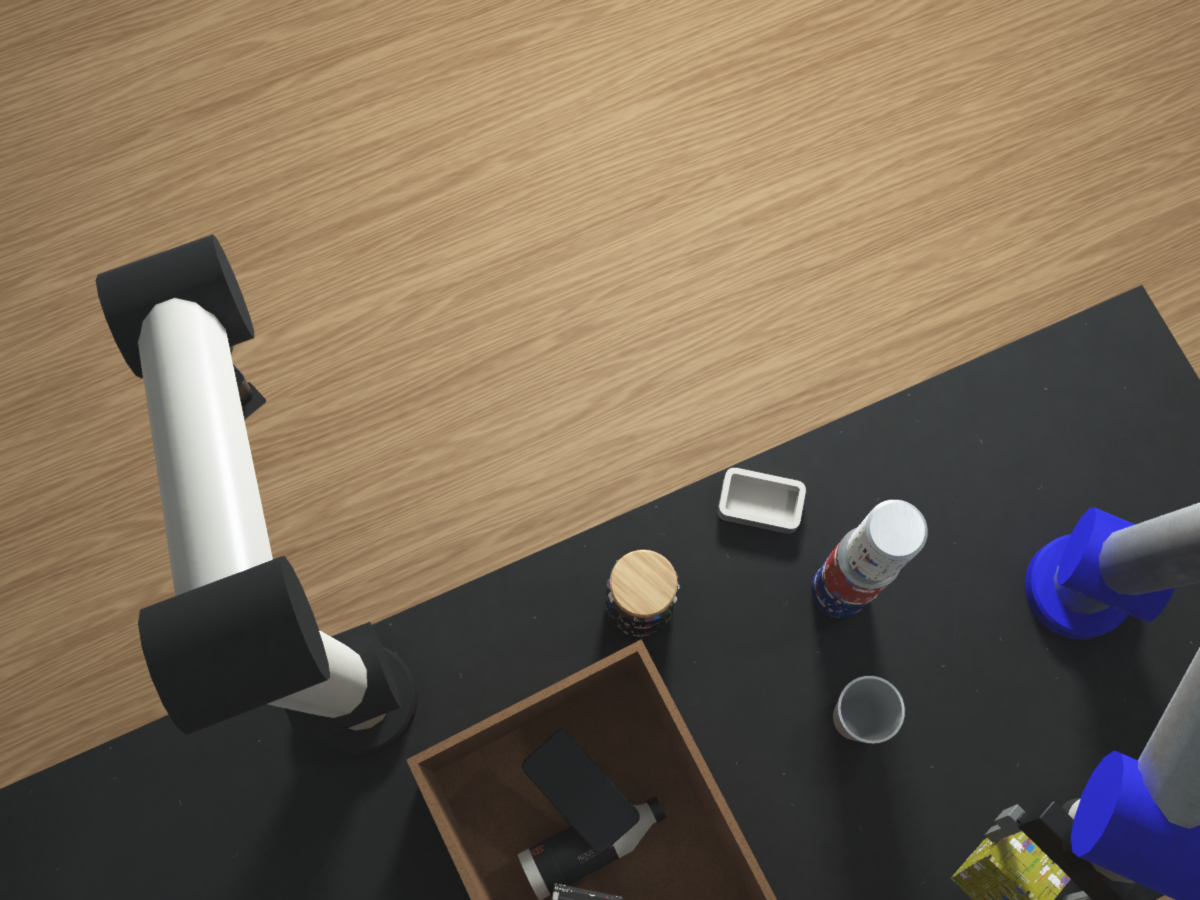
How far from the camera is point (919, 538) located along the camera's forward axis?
147.1 centimetres

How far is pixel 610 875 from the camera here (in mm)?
1698

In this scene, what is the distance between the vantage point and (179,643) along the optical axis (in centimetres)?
103.1

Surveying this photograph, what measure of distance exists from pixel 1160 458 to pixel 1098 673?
30.6cm

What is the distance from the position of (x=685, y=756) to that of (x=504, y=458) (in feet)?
4.157

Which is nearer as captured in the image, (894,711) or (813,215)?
(894,711)

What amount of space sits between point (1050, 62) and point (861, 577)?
76.90 inches

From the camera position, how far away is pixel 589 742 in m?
1.742

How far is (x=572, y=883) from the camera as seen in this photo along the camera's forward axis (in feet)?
5.562

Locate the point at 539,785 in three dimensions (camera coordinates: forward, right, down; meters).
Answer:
(1.641, -0.071, 0.396)

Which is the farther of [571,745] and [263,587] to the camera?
[571,745]

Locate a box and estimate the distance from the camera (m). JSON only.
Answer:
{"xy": [1010, 871], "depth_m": 1.482}

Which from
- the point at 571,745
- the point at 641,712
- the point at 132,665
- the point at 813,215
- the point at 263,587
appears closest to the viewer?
the point at 263,587

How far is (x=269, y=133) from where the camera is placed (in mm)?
3038

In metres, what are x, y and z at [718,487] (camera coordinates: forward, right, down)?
(1.839, 0.157, 0.050)

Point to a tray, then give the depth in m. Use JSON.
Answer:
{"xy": [761, 500], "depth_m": 1.831}

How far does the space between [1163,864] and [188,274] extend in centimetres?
101.1

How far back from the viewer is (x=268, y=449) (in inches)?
111.70

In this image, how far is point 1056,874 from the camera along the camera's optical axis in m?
1.484
